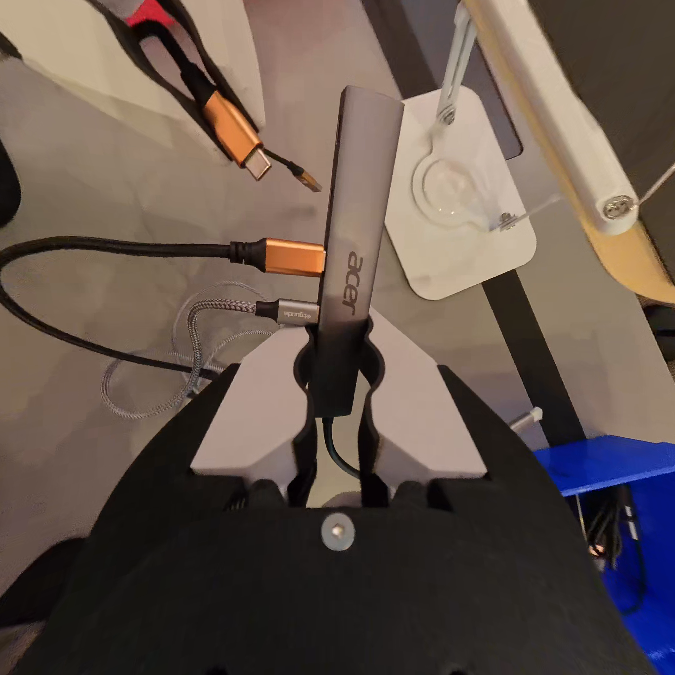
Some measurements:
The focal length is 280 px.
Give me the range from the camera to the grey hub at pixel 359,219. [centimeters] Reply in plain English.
Seen from the camera, the grey hub at pixel 359,219 lies at a depth of 10.2 cm.

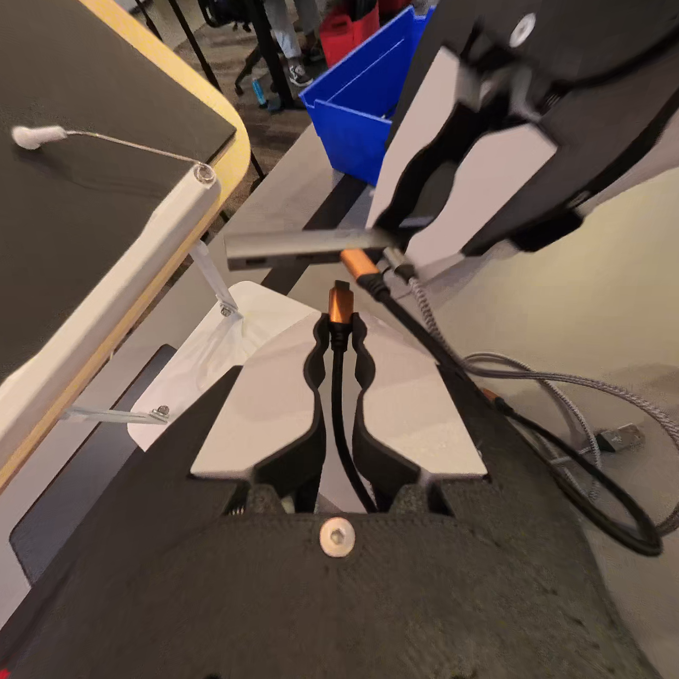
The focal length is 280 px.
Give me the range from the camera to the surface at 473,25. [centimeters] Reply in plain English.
Seen from the camera, the surface at 473,25 lies at a depth of 9.7 cm.

